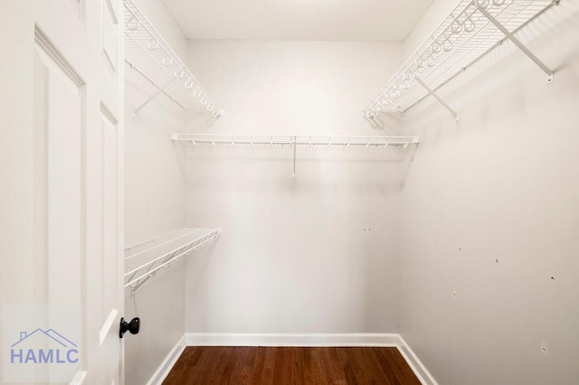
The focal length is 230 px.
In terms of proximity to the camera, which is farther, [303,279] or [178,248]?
[303,279]

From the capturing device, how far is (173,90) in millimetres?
1796

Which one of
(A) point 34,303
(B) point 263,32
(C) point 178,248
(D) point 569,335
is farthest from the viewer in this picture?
(B) point 263,32

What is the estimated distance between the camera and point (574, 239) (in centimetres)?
79

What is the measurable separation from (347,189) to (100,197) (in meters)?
1.73

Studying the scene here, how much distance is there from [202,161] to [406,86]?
167 centimetres

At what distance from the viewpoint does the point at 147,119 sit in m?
1.47

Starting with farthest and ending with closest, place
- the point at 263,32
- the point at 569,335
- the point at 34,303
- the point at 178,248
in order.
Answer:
the point at 263,32, the point at 178,248, the point at 569,335, the point at 34,303

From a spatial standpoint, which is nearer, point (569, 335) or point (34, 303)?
point (34, 303)

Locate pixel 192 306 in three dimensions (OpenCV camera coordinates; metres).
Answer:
(-0.84, 0.99, 2.02)

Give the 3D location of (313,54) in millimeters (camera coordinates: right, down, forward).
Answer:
(209, -1201, 2025)

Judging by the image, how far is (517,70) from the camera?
0.99m

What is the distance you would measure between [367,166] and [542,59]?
120 cm

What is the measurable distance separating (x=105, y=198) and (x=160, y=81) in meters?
1.26

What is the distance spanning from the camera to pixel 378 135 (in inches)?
80.0

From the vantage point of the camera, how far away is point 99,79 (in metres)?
0.64

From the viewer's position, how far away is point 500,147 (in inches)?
41.6

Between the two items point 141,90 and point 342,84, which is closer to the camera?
point 141,90

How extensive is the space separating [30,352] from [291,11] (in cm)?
209

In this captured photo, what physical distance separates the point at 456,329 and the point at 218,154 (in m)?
2.05

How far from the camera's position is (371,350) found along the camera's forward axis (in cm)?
196

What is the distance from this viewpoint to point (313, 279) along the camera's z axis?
2027 millimetres

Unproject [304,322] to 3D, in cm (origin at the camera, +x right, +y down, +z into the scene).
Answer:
(13, 112, 201)
